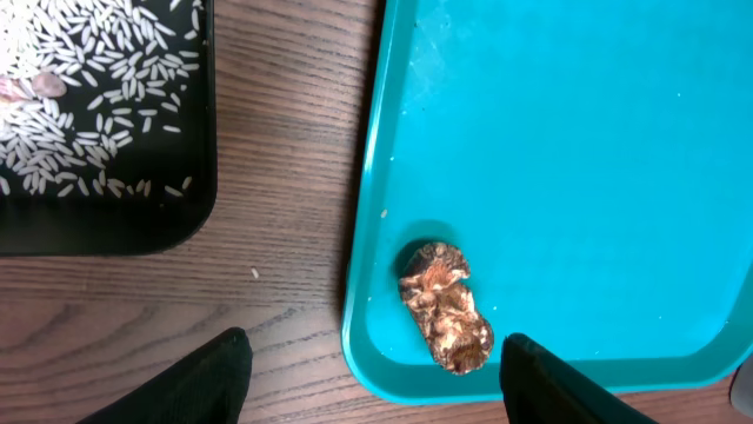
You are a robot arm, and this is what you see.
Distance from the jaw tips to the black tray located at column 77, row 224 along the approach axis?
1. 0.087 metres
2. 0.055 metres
2. 0.055 metres
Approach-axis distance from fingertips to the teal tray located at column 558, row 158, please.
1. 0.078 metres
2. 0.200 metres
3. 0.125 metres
3. 0.125 metres
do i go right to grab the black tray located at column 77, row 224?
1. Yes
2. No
2. No
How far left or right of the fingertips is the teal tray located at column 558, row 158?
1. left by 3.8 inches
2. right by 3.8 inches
2. right by 3.8 inches
